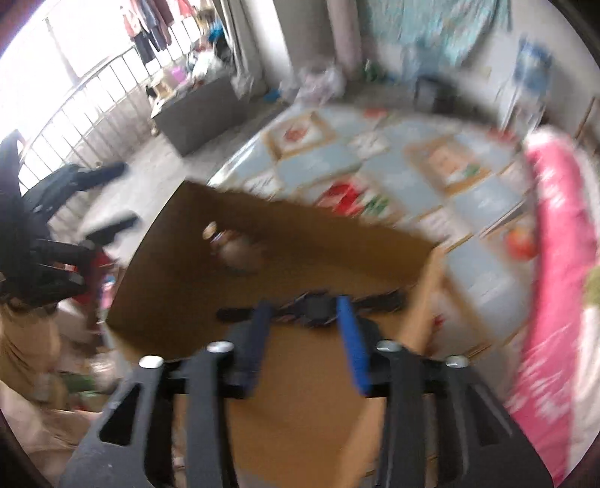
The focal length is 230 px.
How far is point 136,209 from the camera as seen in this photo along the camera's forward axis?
117.4 centimetres

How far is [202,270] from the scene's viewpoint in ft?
1.00

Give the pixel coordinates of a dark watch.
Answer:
(319, 306)

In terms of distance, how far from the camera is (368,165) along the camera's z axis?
35.1cm

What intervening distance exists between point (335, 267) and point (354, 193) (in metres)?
0.12

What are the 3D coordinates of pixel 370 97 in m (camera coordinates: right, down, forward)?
(0.408, -0.956, 1.215)

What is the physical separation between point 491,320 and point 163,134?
1.68m

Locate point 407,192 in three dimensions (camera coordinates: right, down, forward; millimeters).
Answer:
(150, -81, 313)

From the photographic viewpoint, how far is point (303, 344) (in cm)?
24.0

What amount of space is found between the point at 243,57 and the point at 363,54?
0.89m

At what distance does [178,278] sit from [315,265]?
0.19m

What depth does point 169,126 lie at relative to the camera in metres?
1.13

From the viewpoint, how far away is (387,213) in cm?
30.3

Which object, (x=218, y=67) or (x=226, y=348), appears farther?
(x=218, y=67)

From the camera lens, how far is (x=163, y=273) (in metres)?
0.26

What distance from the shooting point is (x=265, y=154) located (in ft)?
1.32

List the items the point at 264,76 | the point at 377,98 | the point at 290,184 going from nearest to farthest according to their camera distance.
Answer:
the point at 290,184 → the point at 377,98 → the point at 264,76

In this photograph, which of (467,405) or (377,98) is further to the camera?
(377,98)
